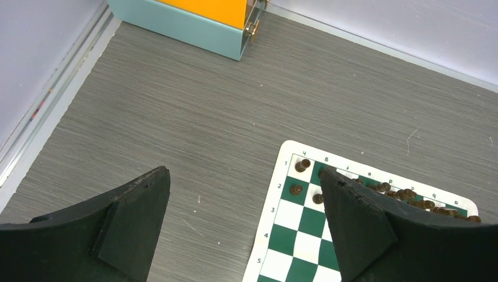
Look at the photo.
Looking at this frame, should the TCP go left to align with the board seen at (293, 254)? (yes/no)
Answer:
No
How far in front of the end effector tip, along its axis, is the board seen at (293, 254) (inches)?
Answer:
1.1in
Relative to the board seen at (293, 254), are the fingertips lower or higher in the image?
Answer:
Higher
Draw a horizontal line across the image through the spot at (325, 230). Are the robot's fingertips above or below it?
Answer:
Above
